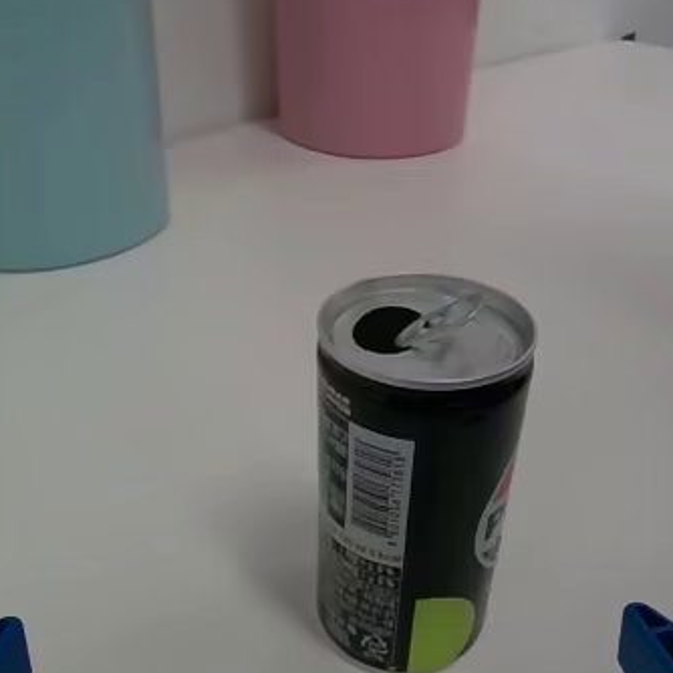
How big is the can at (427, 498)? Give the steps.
True span ≈ 11.2 cm
Edge pixels: (427, 275), (427, 671)
Apparent span = 671 - 275 = 396 px
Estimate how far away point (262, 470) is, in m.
0.302
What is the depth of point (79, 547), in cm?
27.0
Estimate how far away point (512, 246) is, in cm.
46.9
